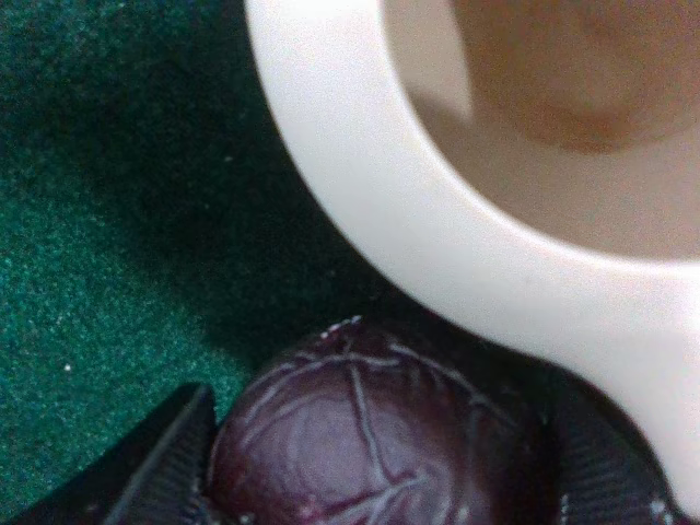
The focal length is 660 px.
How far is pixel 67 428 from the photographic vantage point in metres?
0.18

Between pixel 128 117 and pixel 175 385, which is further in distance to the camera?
pixel 175 385

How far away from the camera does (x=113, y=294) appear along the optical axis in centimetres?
15.9

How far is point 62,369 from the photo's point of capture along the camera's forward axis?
0.17 m

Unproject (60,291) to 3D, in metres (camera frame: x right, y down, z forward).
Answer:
(-0.070, 0.008, 0.162)

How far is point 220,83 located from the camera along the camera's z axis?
0.13 meters

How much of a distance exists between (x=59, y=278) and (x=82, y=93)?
0.05 meters

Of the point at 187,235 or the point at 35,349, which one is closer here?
the point at 187,235

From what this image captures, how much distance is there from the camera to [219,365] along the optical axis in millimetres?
159

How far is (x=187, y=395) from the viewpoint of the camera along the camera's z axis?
10.5 centimetres

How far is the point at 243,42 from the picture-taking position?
130mm

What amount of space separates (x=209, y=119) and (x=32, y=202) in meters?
0.05

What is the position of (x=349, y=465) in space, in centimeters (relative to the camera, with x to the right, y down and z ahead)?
(0.0, 2.8, 9.0)

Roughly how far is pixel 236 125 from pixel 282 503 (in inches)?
3.04

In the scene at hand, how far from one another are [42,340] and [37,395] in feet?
0.06

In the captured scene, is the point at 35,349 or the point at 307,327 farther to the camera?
the point at 35,349

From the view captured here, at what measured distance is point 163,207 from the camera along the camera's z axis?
0.15 meters

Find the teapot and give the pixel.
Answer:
(351,208)
